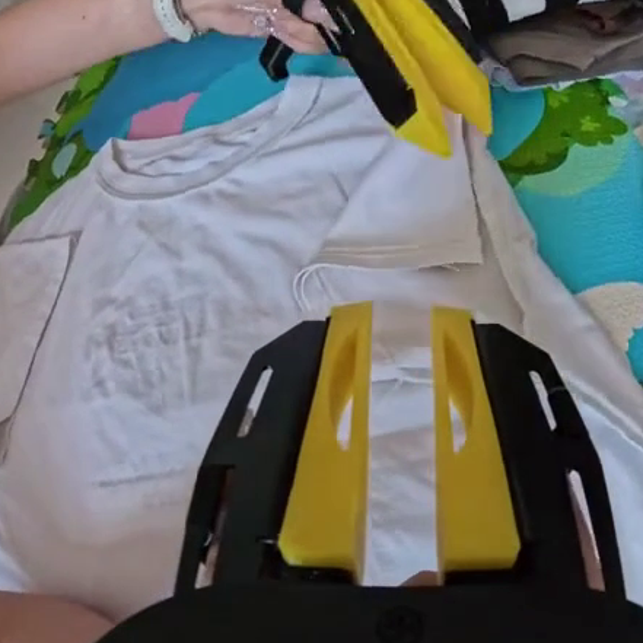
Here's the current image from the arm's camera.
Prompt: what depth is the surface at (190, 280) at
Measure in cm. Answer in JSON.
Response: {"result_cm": 33.5}

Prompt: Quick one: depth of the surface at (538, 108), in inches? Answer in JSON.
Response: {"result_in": 12.9}

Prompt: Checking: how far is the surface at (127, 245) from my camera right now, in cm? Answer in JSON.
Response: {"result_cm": 37.5}

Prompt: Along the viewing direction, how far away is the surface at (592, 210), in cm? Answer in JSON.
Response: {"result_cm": 27.5}

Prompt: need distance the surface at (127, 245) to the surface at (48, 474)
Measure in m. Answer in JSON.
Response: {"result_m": 0.216}

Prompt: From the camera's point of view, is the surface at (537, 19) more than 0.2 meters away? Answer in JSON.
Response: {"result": true}

